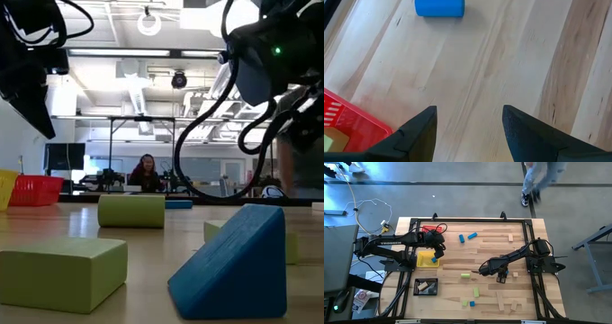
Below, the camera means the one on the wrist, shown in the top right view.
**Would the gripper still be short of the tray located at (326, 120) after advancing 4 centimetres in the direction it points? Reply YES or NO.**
YES

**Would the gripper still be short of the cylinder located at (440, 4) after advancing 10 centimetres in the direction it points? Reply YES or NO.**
YES

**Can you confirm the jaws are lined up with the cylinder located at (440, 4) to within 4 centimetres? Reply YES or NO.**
NO

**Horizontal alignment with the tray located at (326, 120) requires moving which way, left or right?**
That's left.

